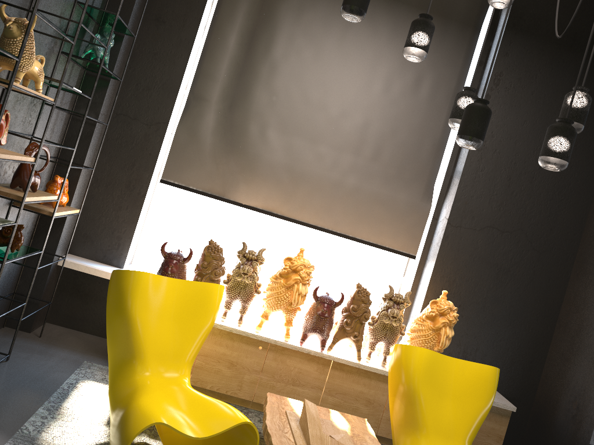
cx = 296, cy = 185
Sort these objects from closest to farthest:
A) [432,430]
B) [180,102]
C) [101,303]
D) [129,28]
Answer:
[432,430] < [129,28] < [101,303] < [180,102]

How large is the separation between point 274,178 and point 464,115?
202 centimetres

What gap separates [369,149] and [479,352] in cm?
184

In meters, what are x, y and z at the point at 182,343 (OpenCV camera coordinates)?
(-0.63, 0.87, 2.81)

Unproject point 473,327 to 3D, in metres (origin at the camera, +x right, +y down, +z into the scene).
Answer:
(1.40, 1.13, 4.07)

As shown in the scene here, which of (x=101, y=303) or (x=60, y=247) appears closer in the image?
(x=60, y=247)

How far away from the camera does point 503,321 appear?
4.09 m

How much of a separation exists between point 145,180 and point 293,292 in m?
1.53

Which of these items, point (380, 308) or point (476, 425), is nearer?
point (476, 425)

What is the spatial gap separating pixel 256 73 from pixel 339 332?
2.09m

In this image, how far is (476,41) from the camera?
14.2 ft

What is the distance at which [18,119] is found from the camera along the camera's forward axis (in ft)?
9.72

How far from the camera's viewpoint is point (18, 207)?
3207 millimetres

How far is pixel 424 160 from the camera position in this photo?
426 centimetres

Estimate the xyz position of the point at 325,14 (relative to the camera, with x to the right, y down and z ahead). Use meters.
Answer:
(0.23, -1.40, 4.19)

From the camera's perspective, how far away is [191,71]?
172 inches

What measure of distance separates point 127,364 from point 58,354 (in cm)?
118

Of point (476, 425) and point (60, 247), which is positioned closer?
point (476, 425)

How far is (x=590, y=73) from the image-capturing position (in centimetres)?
415

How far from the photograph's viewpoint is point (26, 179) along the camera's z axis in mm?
2885

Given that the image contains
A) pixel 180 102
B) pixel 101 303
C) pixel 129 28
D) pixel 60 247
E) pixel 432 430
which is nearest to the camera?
pixel 432 430

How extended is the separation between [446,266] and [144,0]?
314cm

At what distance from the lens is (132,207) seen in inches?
160
